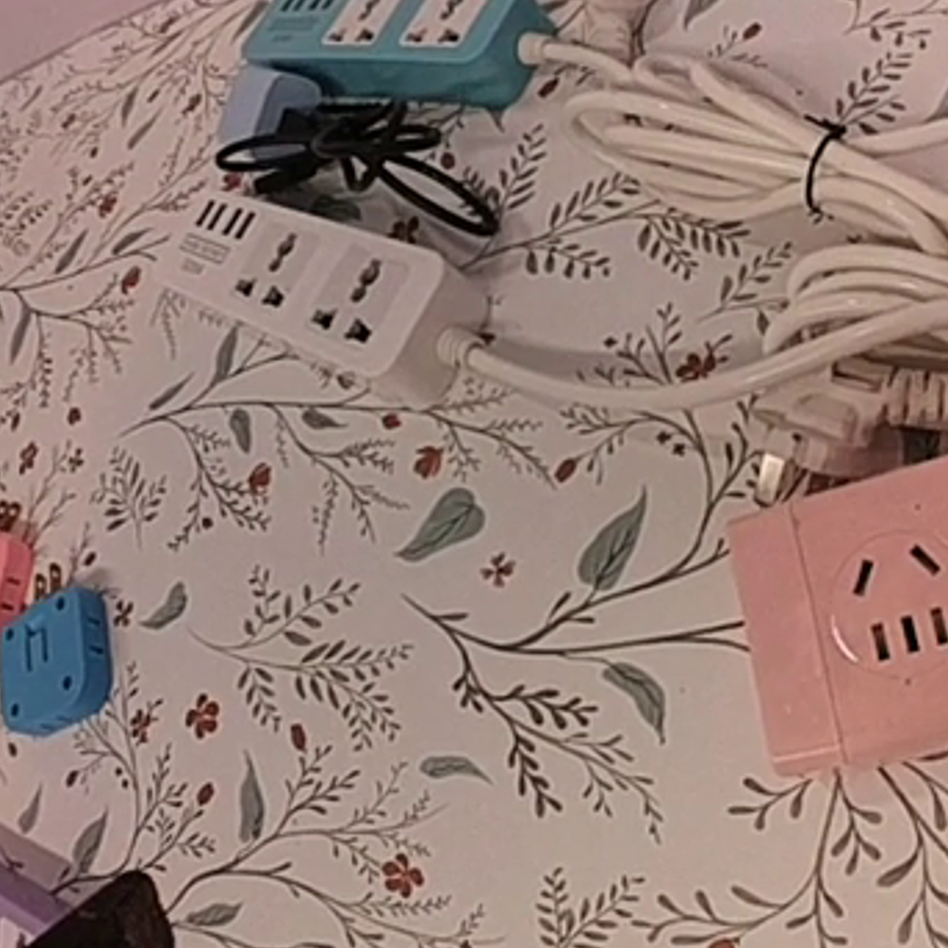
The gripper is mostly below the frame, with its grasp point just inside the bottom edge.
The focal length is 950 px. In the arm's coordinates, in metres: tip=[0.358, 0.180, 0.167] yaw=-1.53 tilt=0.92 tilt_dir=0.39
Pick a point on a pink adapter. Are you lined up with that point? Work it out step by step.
Pink adapter: at (880, 600)
Going straight down, the gripper lands at: (823, 860)
Offset right in the image ≈ 0.026 m
Offset up in the image ≈ 0.055 m
Image right, in the arm's axes = (cos(yaw), sin(yaw)) = (cos(-1.53), sin(-1.53)) = (0.041, -0.999)
Image up, in the arm's axes = (-sin(yaw), cos(yaw)) = (0.999, 0.041)
Move = offset right × image right + offset up × image up = 0.026 × (0.041, -0.999) + 0.055 × (0.999, 0.041) = (0.056, -0.024) m
New position = tip + move = (0.358, 0.180) + (0.056, -0.024) = (0.414, 0.156) m
Distance to move = √(0.056² + (-0.024)²) = 0.061 m
Lined up (within 0.02 m)? 0.061 ≥ 0.02, so no
